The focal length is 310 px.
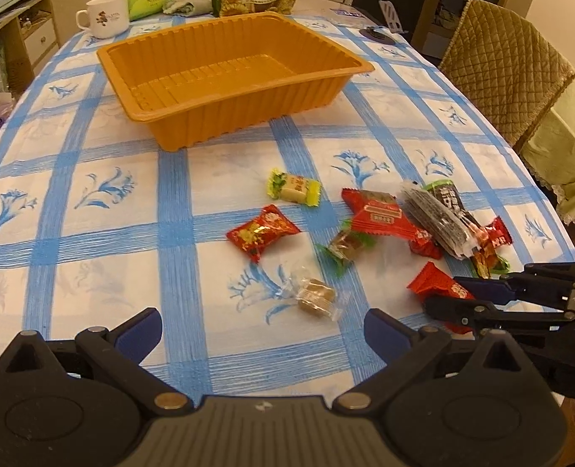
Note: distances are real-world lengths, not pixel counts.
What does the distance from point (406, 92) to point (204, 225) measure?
390 millimetres

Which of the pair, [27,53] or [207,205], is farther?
[27,53]

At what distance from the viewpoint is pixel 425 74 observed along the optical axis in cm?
50.7

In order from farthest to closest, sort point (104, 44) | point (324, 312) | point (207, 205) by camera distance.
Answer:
point (104, 44) > point (207, 205) > point (324, 312)

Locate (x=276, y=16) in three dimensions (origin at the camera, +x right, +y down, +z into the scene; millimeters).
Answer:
(-10, -325, 387)

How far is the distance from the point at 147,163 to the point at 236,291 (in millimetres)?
154

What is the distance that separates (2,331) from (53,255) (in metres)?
0.080

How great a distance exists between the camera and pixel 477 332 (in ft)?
0.541

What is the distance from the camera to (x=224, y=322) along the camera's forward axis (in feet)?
0.655

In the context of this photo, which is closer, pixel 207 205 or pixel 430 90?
pixel 207 205

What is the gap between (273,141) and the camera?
30.9 centimetres

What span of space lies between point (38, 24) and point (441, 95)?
4.623 ft

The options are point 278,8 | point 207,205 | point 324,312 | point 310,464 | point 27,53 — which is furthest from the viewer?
point 27,53

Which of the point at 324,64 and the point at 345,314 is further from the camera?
the point at 324,64

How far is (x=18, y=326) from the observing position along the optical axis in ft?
0.533

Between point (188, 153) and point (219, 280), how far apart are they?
137mm

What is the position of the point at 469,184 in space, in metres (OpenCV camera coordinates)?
(0.220, -0.059, 0.330)

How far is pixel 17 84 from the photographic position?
75.3 centimetres

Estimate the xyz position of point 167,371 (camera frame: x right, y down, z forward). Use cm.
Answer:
(-7.4, 8.8, 17.4)

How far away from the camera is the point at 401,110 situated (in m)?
0.396

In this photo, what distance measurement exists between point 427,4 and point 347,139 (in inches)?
111.55

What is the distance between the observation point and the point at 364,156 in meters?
0.319

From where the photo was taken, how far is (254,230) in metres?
0.224
